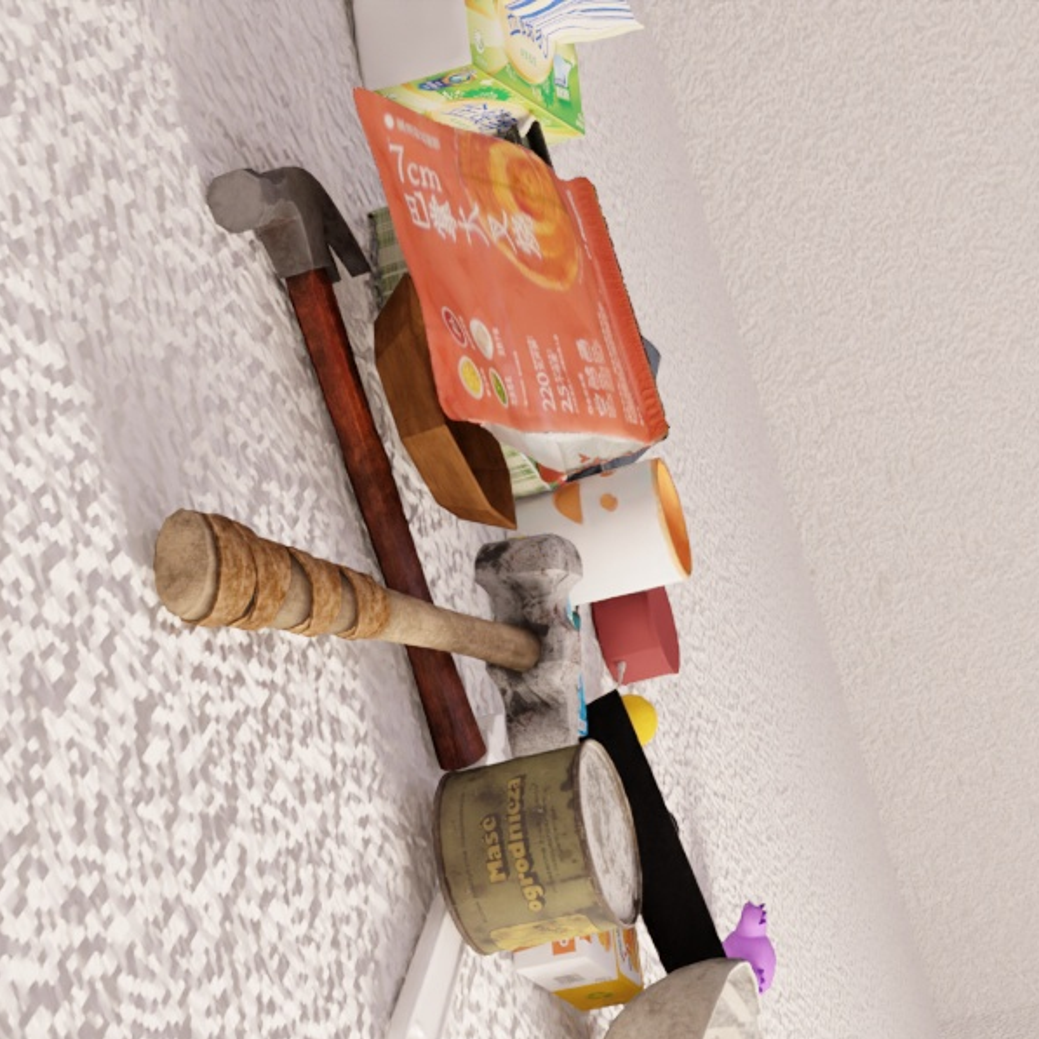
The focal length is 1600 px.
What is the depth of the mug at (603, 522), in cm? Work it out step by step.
Opposite edges: (516, 534), (675, 485)
Physical size ≈ 11.0 cm
Size in pixels = √((675 − 516)² + (534 − 485)²) = 166 px
Depth = focal length × physical size / size in pixels = 1600 × 11.0 / 166 = 106.0 cm
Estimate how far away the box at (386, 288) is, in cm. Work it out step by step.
Opposite edges: (367, 219), (532, 495)
Physical size ≈ 19.6 cm
Size in pixels = √((532 − 367)² + (495 − 219)²) = 322 px
Depth = focal length × physical size / size in pixels = 1600 × 19.6 / 322 = 97.4 cm
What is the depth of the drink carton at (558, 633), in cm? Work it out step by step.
Opposite edges: (541, 534), (545, 750)
Physical size ≈ 13.1 cm
Size in pixels = √((545 − 541)² + (750 − 534)²) = 216 px
Depth = focal length × physical size / size in pixels = 1600 × 13.1 / 216 = 97.0 cm
